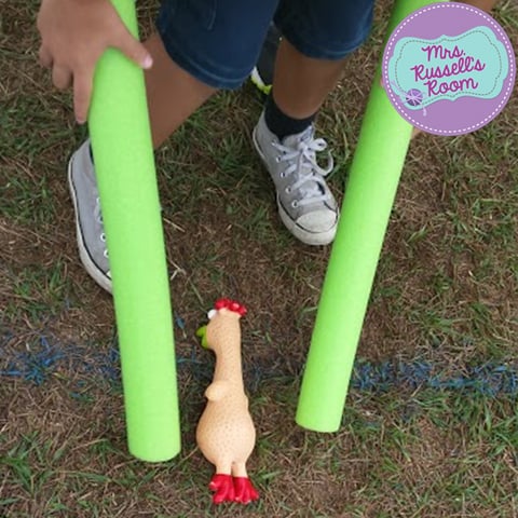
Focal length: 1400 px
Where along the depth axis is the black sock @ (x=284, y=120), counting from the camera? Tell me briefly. The depth of the black sock @ (x=284, y=120) is 6.5 ft.
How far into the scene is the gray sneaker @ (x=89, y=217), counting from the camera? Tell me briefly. The depth at the gray sneaker @ (x=89, y=217) is 6.3 ft.
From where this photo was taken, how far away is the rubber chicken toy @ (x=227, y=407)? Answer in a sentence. The rubber chicken toy @ (x=227, y=407) has a depth from the camera of 5.9 ft.
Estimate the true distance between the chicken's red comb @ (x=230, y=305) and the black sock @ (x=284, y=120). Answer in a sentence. The black sock @ (x=284, y=120) lies at a distance from the chicken's red comb @ (x=230, y=305) of about 0.9 ft.
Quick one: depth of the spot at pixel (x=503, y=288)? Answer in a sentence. Measured from the camera, the spot at pixel (x=503, y=288) is 6.7 ft away.
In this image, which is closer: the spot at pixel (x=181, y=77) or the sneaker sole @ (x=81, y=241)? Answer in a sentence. Out of the spot at pixel (x=181, y=77) and the sneaker sole @ (x=81, y=241), closest to the camera is the spot at pixel (x=181, y=77).
